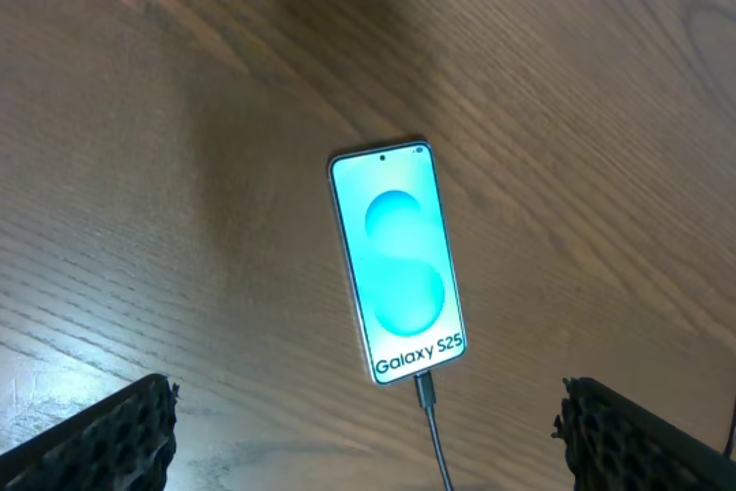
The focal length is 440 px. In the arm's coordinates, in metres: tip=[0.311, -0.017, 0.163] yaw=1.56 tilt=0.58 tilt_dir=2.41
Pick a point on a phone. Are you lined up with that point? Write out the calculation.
Phone: at (383, 177)
Where the gripper would land: (244, 294)
Error right in the picture: about 0.081 m
Error up in the picture: about 0.070 m
Picture right, in the arm's axes = (cos(yaw), sin(yaw)) = (cos(1.56), sin(1.56)) = (0.011, 1.000)
Picture up, in the arm's axes = (-sin(yaw), cos(yaw)) = (-1.000, 0.011)
Move = error right * picture right + error up * picture up = 0.081 * (0.011, 1.000) + 0.070 * (-1.000, 0.011) = (-0.069, 0.082) m
Target = tip + move = (0.311, -0.017) + (-0.069, 0.082) = (0.242, 0.065) m
Distance to move = sqrt((-0.069)^2 + 0.082^2) = 0.107 m
Lined up (within 0.02 m)? 0.107 >= 0.02, so no
